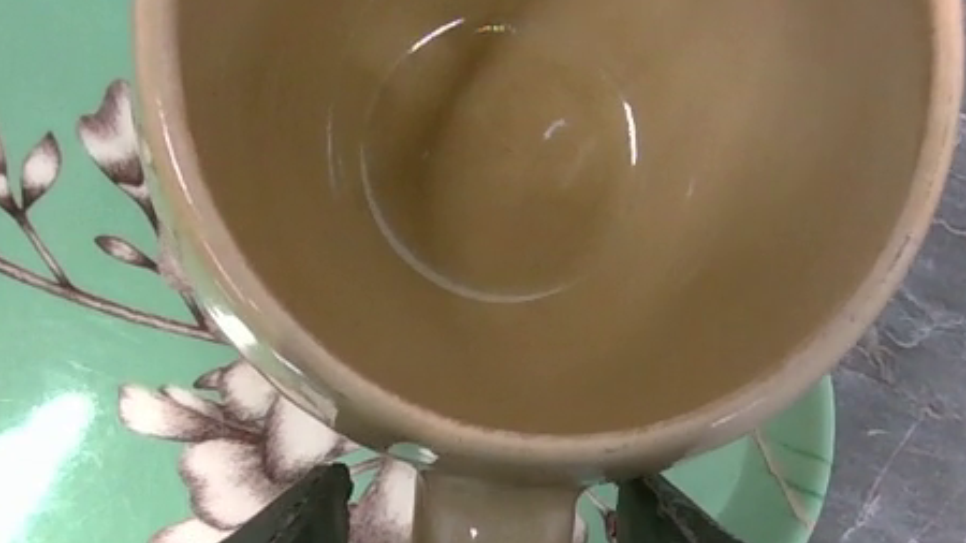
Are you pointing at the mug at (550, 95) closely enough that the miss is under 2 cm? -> no
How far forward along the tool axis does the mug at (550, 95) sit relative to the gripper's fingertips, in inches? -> 2.3 in ahead.
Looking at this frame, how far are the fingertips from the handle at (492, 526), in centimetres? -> I'd put it at 3.7 cm.
